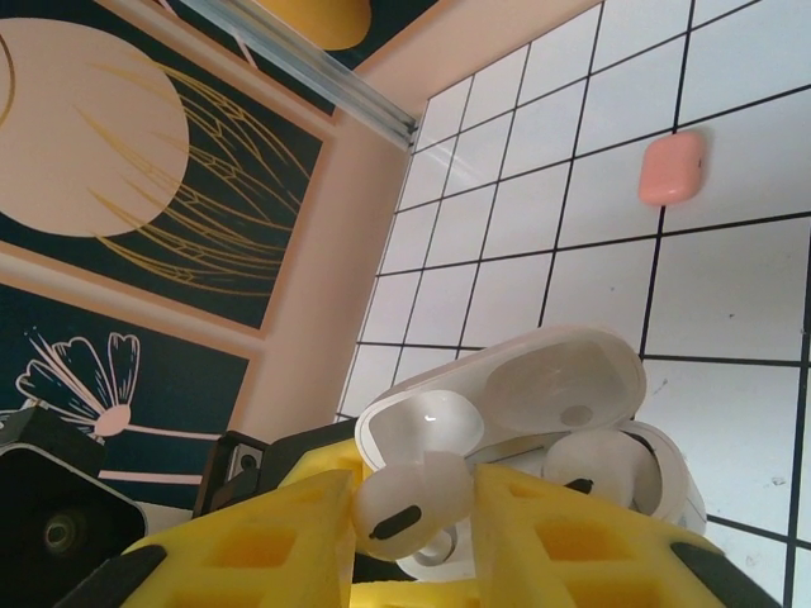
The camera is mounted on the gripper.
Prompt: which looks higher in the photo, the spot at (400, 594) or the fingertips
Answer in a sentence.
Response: In the photo, the fingertips appear higher than the spot at (400, 594).

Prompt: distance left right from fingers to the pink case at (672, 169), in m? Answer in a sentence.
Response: The lateral offset of the pink case at (672, 169) from the gripper fingertips is 0.204 m right.

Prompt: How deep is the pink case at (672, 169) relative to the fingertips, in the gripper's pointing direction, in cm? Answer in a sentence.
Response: Measured along the approach axis, the fingertips are short of the pink case at (672, 169) by 32.7 cm.

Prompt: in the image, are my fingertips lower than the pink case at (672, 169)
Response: Yes.

